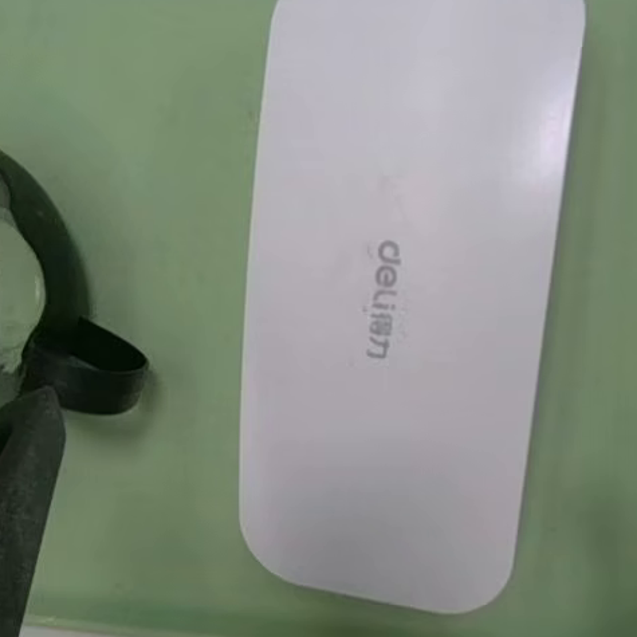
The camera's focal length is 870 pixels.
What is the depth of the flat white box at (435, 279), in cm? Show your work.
Real size ≈ 6.1 cm
Edges: (248, 258), (549, 292)
Size in the image = √((549 - 248)² + (292 - 258)²) = 303 px
Depth = focal length · real size / size in the image = 870 · 6.1 / 303 = 17.5 cm
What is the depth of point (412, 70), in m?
0.17
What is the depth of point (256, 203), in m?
0.18
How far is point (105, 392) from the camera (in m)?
0.19
